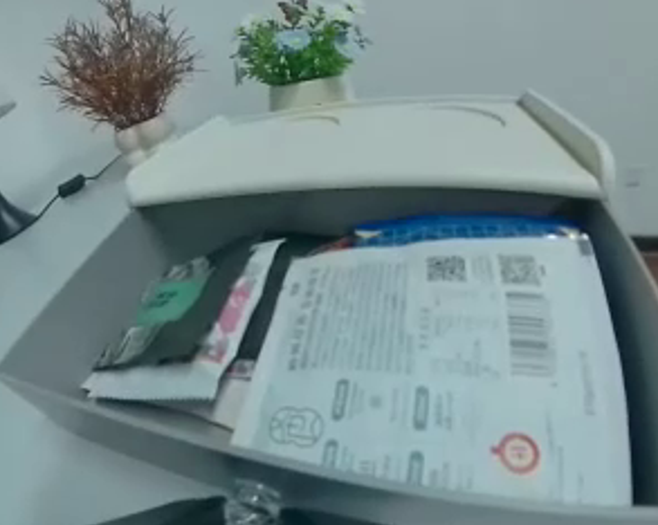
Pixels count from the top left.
1. How much distance separates the camera from point (90, 216)?
392 mm
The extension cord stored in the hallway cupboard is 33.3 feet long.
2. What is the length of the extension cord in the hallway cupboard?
The extension cord is 33.3 feet long.
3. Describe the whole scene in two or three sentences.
An open grey box holds several flat packets, including a large white one covered in print and a dark one with a green patch. A pale cream lid or panel rises behind the box. Two potted plants, one brown and twiggy and one leafy with pale flowers, stand further back against a light wall.
4. Compare the point at (252, 508) with the green packet at (169, 299): which one is closer to the camera?
the point at (252, 508)
5. Quick one: depth of point (270, 333)?
127 mm
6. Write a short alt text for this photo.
An open grey container filled with packets, with two decorative plants behind it.
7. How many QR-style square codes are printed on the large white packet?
Two
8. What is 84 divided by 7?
84 divided by 7 is 12.
9. If I'm looking through this camera, how far away is the big white printed packet at (450, 364)?
98 mm
